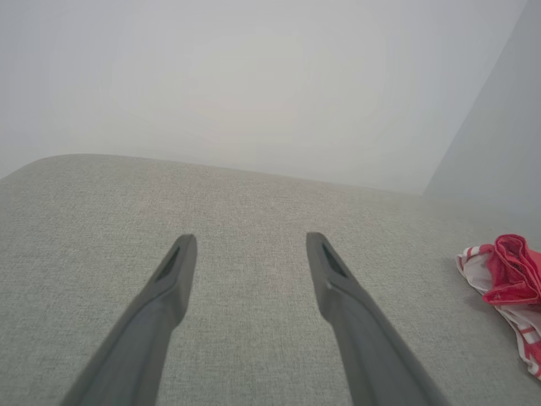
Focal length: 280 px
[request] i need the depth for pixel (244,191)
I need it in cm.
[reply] 39.8 centimeters
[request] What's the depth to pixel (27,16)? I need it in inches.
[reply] 18.2 inches
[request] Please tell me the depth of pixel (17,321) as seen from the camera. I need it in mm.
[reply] 186 millimeters
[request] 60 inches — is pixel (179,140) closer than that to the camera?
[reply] yes
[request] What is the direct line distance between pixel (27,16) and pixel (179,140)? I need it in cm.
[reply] 36.5 centimeters
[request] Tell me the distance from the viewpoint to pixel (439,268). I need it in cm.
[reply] 32.9 centimeters
